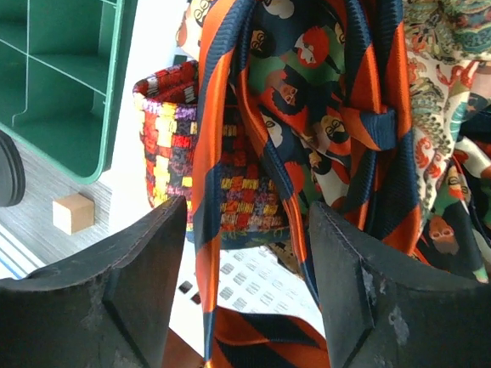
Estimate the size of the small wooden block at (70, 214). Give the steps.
Real size ≈ 4.0 cm
Edges: (53, 214), (93, 214)
Apparent size = 93 - 53 = 40 px
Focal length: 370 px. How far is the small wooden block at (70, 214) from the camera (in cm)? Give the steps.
Distance = focal length · real size / apparent size = 370 · 4.0 / 40 = 37.0 cm
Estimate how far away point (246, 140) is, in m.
0.173
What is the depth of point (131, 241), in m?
0.097
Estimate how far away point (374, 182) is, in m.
0.136
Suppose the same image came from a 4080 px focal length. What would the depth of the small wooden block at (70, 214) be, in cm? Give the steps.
Distance = focal length · real size / apparent size = 4080 · 4.0 / 40 = 408.0 cm
